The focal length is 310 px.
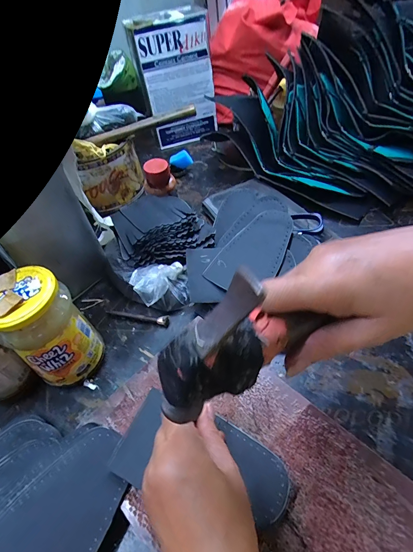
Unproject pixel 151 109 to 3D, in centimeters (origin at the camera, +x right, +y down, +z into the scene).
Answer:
(-11.8, -35.8, 67.5)

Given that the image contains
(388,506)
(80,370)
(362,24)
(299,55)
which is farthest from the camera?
(299,55)

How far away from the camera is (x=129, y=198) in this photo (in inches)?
23.52

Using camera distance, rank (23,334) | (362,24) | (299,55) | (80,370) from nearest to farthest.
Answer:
(23,334), (80,370), (362,24), (299,55)

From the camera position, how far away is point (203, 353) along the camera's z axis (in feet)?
0.53

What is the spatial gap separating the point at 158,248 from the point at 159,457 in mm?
254

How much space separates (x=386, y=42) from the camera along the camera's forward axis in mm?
456

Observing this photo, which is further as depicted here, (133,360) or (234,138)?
(234,138)

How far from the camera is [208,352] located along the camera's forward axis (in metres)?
0.16

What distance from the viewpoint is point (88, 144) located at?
1.700 ft

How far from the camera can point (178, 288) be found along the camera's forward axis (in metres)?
0.42

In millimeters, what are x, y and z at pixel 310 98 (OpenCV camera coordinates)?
(187, -317, 562)

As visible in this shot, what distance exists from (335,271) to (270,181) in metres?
0.40

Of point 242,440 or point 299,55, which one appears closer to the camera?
point 242,440

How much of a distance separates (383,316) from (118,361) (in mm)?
304

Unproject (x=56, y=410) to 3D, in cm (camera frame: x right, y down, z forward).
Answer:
(-17.0, 15.3, 35.7)

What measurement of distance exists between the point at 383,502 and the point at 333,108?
542mm

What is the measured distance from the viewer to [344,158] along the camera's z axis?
53.5cm

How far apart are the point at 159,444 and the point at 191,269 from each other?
0.764ft

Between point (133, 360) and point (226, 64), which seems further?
point (226, 64)

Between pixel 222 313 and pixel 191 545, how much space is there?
6.11 inches

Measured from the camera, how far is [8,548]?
0.817 ft

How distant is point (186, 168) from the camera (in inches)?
25.74
